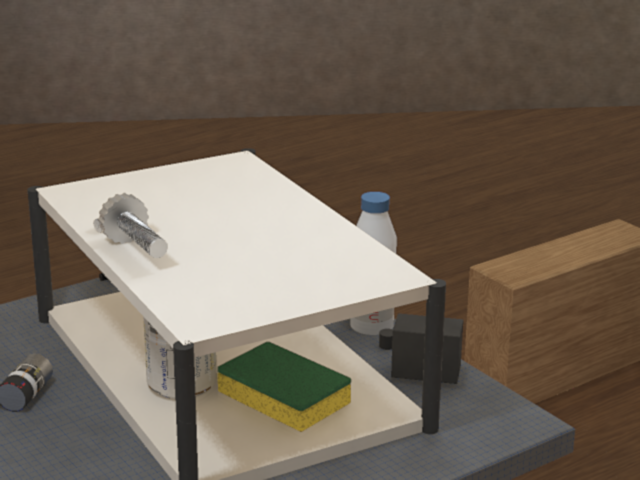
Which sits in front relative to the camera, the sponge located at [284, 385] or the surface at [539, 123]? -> The sponge located at [284, 385]
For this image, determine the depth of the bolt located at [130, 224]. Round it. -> About 4 ft
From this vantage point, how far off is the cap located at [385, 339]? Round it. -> About 5 ft
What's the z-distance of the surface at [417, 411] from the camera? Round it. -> About 4 ft
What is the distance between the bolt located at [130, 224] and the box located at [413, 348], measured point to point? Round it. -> About 1 ft
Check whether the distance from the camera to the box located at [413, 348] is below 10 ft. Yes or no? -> Yes
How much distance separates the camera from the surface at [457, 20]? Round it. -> About 15 ft
